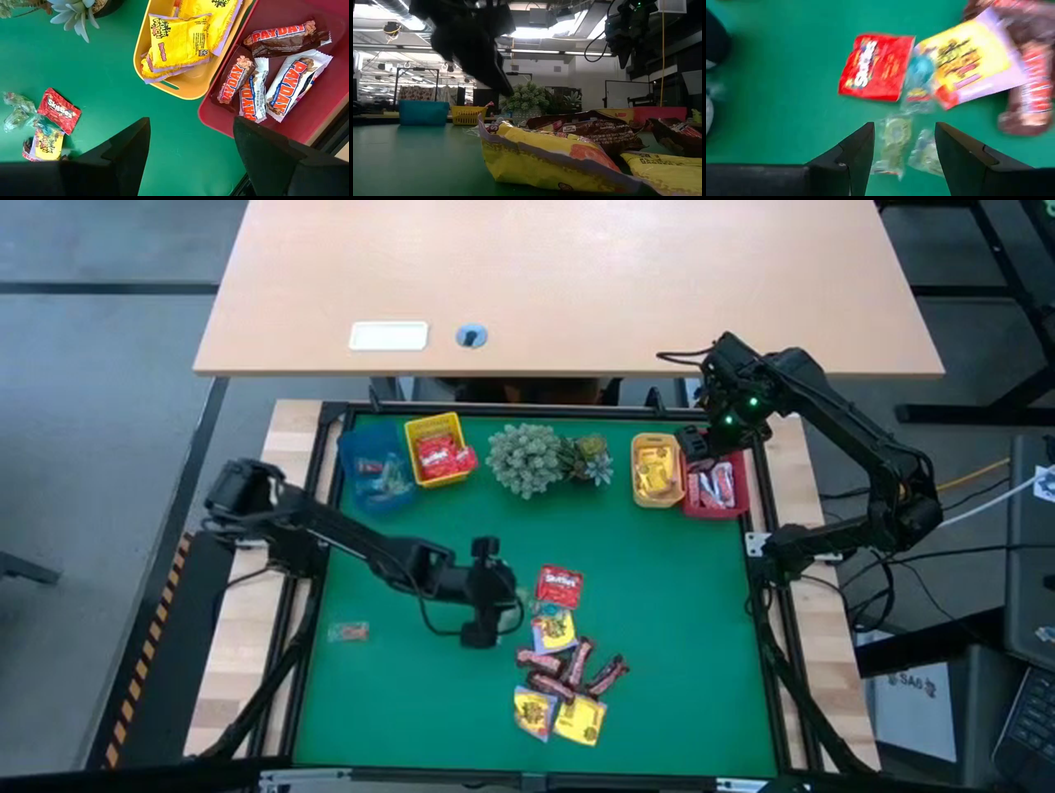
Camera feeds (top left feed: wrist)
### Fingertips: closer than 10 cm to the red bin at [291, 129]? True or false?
False

